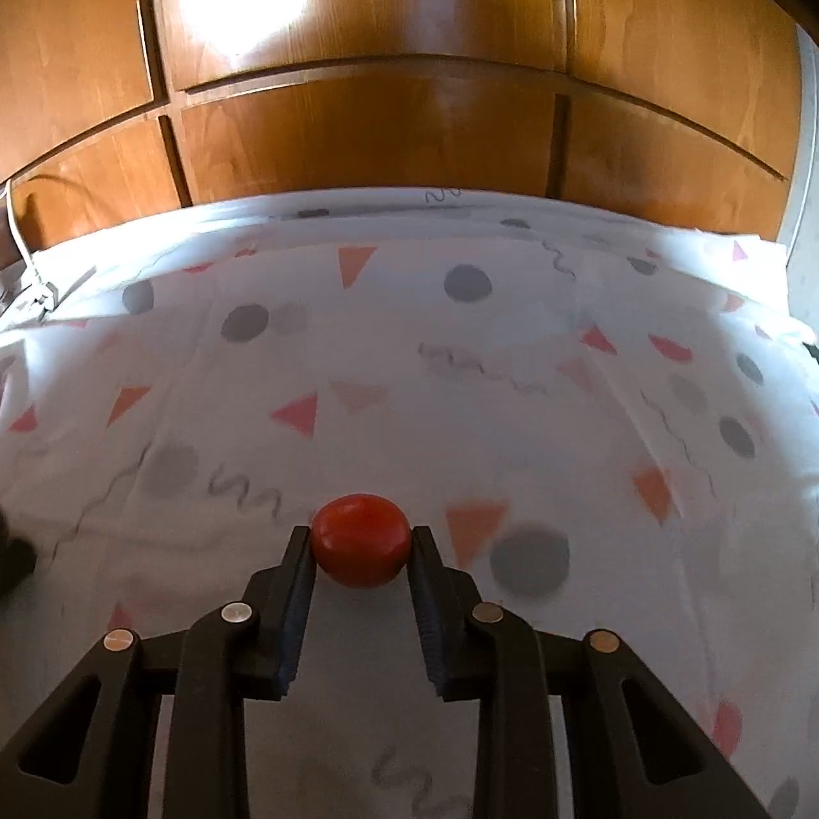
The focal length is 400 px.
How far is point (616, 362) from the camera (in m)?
0.193
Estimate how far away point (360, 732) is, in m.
0.094
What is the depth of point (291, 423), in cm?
17.9
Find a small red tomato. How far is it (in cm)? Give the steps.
Location: (363, 539)
Edges: (311, 541), (410, 541)
Apparent size = 410 − 311 = 99 px
Physical size ≈ 2.8 cm
Depth = focal length × physical size ÷ apparent size = 400 × 2.8 ÷ 99 = 11.3 cm
